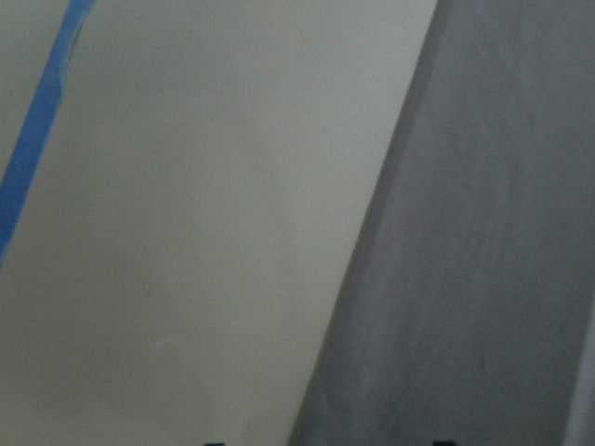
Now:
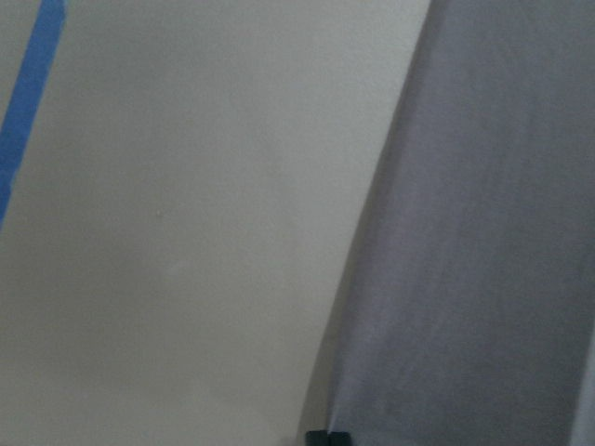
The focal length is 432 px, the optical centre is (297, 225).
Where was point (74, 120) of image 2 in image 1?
[67, 187]
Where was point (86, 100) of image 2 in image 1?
[79, 168]
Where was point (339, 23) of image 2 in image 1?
[327, 94]
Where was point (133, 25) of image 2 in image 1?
[127, 96]
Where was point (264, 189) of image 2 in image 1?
[251, 255]
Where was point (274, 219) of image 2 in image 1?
[261, 286]
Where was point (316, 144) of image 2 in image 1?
[303, 211]
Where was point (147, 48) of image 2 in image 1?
[140, 118]
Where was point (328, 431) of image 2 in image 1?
out of view
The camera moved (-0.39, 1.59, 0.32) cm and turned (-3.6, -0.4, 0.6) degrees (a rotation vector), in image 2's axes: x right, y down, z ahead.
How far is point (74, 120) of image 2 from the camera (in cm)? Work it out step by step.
In image 1: (67, 187)
Lens distortion: small
With the camera's turn undone = (67, 187) rotated by (3.6, 0.4, -0.6) degrees = (69, 162)
Disparity in y = 162 - 120 = 42 px
Pixels from centre = 162 - 225 = -63 px
Depth = (focal length * move down - pixels from centre * move ahead) / disparity = (432 * 1.59 - (-63) * 0.32) / 42 = (686.88 - (-20.16)) / 42 = 707.04 / 42 = 16.8 cm
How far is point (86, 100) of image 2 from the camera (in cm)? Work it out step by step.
In image 1: (79, 168)
Lens distortion: small
With the camera's turn undone = (79, 168) rotated by (3.6, 0.4, -0.6) degrees = (80, 143)
Disparity in y = 143 - 100 = 43 px
Pixels from centre = 143 - 225 = -82 px
Depth = (focal length * move down - pixels from centre * move ahead) / disparity = (432 * 1.59 - (-82) * 0.32) / 43 = (686.88 - (-26.24)) / 43 = 713.12 / 43 = 16.6 cm
